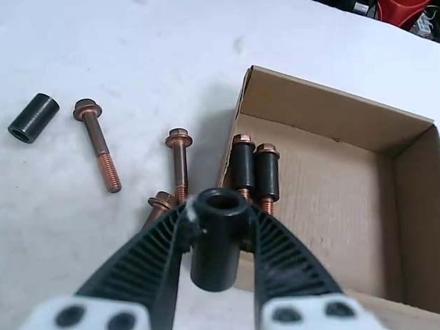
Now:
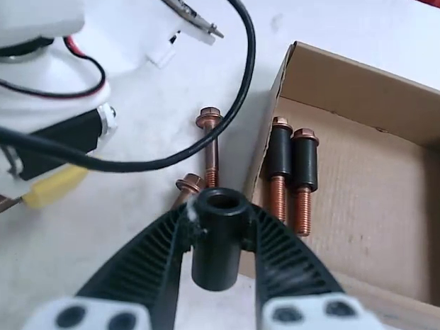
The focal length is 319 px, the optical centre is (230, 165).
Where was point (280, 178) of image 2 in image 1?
[245, 190]
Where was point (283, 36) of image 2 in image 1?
[245, 57]
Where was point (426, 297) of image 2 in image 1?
[383, 293]
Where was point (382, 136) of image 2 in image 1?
[338, 146]
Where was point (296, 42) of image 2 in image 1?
[253, 66]
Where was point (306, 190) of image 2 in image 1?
[269, 200]
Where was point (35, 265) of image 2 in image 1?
[17, 285]
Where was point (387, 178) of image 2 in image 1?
[344, 185]
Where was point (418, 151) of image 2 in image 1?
[371, 157]
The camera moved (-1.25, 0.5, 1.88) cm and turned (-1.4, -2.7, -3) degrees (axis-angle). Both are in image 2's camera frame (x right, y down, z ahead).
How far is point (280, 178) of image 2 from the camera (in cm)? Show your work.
In image 1: (245, 190)
Lens distortion: small
Corrected for the turn = (245, 190) rotated by (1.4, 2.7, 3) degrees = (259, 183)
Parallax in x = 259 - 280 = -21 px
Pixels from centre = 259 - 230 = 29 px
Depth = (focal length * move right - pixels from centre * move ahead) / parallax = (319 * (-1.25) - 29 * 1.88) / (-21) = (-398.75 - 54.52) / (-21) = -453.27 / (-21) = 21.6 cm
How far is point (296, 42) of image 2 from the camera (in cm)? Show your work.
In image 1: (253, 66)
Lens distortion: small
Corrected for the turn = (253, 66) rotated by (1.4, 2.7, 3) degrees = (274, 59)
Parallax in x = 274 - 296 = -22 px
Pixels from centre = 274 - 230 = 44 px
Depth = (focal length * move right - pixels from centre * move ahead) / parallax = (319 * (-1.25) - 44 * 1.88) / (-22) = (-398.75 - 82.72) / (-22) = -481.47 / (-22) = 21.9 cm
